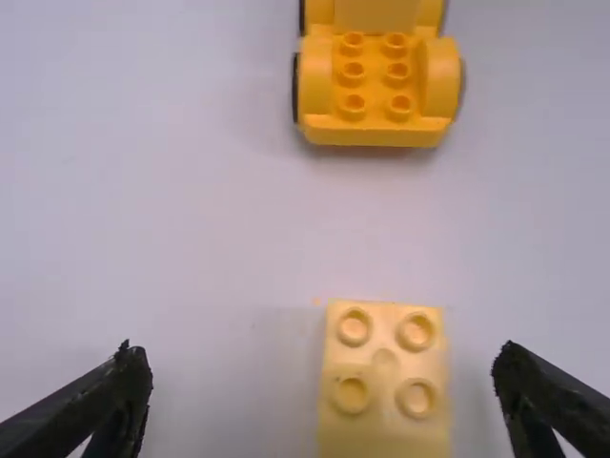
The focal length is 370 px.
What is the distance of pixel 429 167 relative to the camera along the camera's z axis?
0.477ft

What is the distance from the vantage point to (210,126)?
0.509ft

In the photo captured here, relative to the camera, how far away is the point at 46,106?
161mm

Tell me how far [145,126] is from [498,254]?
14.8 centimetres

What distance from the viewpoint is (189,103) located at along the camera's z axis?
0.16m

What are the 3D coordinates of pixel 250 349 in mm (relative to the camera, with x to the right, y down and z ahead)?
(-20, 37, 117)

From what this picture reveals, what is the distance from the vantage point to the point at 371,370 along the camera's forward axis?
9.5 centimetres

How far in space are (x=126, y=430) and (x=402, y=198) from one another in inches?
4.34

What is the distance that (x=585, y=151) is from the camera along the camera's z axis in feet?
0.49

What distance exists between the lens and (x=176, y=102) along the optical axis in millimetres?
161

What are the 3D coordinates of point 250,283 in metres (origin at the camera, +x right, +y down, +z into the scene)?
(-0.021, 0.017, 0.126)

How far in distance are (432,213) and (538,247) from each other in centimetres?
3.9

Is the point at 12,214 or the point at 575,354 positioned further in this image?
the point at 12,214

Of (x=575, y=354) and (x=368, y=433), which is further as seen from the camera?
(x=575, y=354)

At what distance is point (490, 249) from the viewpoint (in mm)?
131

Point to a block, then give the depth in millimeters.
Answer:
(383, 382), 93 millimeters

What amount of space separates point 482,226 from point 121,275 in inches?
5.08

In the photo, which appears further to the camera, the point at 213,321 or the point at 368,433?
the point at 213,321
